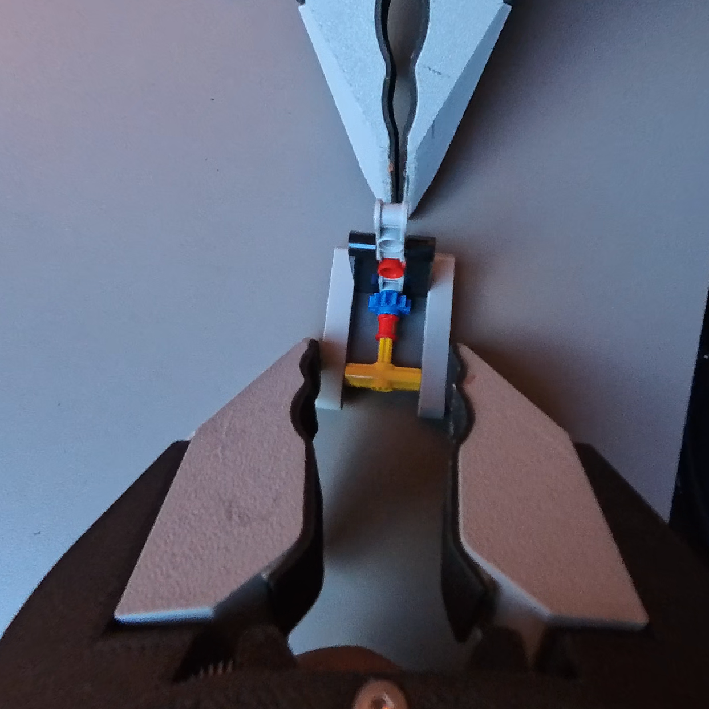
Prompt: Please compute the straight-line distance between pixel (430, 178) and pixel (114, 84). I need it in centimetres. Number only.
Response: 13.1

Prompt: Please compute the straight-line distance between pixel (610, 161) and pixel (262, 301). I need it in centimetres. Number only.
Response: 14.2

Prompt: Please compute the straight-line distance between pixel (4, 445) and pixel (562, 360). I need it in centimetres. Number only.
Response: 18.3

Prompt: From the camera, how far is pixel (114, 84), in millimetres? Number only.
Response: 194

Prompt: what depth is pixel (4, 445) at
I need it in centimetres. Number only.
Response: 15.1

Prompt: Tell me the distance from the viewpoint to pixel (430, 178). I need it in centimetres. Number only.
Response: 16.0

